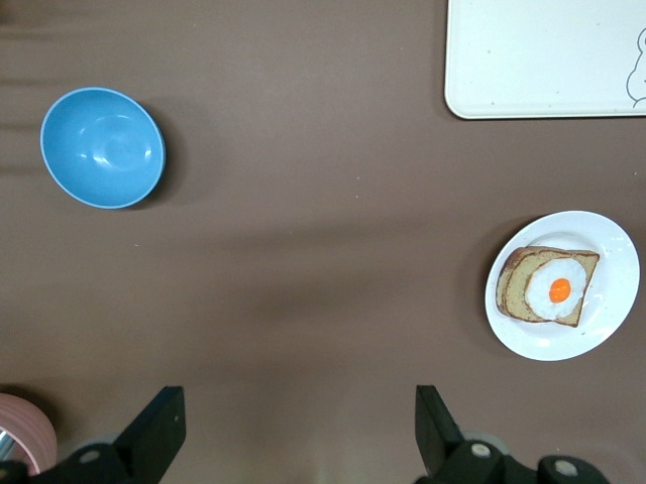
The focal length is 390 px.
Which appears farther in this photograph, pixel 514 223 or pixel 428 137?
pixel 514 223

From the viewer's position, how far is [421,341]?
22.93 inches

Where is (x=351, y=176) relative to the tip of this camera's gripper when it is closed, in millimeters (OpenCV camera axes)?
(44, -154, 355)

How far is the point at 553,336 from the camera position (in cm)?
57.7

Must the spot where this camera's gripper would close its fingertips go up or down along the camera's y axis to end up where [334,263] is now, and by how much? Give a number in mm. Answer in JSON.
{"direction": "up", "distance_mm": 38}

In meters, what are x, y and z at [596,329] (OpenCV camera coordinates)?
(0.400, 0.123, 0.574)

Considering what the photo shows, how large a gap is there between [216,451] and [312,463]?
15.3 centimetres

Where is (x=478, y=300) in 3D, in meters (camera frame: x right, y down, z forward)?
(0.224, 0.080, 0.573)

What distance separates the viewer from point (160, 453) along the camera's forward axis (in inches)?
5.07

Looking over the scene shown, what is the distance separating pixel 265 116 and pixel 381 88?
0.493 feet

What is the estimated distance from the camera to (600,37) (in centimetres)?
49.5

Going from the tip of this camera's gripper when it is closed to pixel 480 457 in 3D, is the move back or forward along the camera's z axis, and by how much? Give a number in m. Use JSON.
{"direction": "back", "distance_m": 0.064}

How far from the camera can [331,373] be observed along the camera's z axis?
586 millimetres

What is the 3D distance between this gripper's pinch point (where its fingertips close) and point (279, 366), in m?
0.434

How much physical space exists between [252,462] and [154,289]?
1.037ft

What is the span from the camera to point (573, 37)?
0.493 metres

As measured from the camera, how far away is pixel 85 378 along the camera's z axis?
565 millimetres

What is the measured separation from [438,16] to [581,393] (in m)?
0.605

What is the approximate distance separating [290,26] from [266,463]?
0.631 m

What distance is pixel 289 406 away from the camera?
0.595m

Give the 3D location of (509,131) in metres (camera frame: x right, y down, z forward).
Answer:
(0.244, -0.153, 0.518)

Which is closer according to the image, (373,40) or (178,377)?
(373,40)

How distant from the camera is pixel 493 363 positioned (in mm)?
599

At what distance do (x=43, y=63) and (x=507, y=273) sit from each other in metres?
0.643

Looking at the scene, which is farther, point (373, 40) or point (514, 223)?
point (514, 223)
